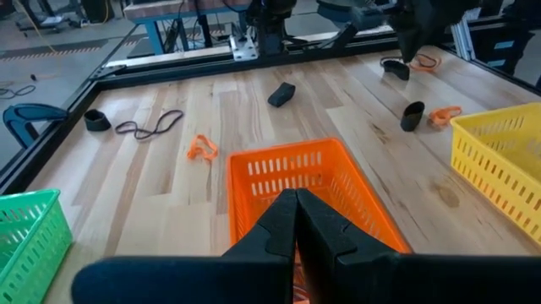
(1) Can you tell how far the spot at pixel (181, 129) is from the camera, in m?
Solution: 0.419
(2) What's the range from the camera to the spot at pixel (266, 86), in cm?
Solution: 51.2
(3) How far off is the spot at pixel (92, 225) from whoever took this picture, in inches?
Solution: 11.1
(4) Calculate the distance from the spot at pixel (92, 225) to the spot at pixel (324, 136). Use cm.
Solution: 29.2
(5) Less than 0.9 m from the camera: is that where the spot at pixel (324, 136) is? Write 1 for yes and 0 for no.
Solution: 1
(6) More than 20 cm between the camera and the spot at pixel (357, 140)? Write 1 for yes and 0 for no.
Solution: 1
